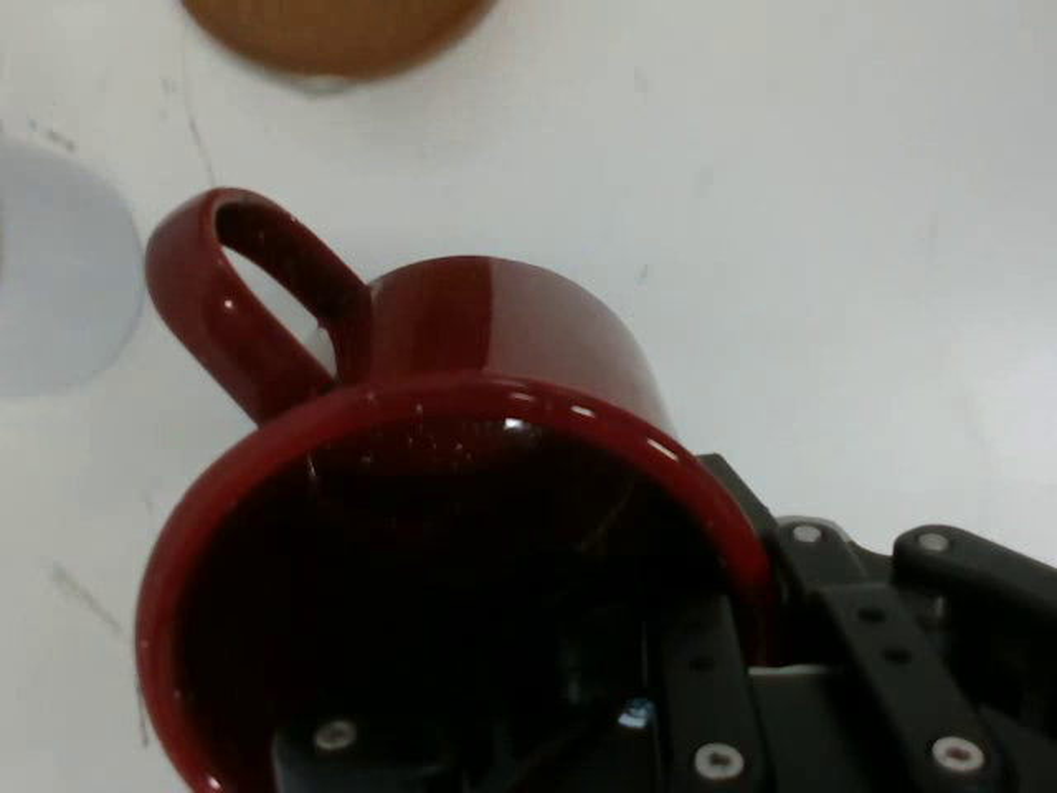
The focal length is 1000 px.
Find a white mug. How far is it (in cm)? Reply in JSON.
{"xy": [58, 283], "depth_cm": 36.0}
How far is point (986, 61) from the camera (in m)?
0.34
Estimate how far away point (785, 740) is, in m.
0.10
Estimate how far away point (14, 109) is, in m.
0.39
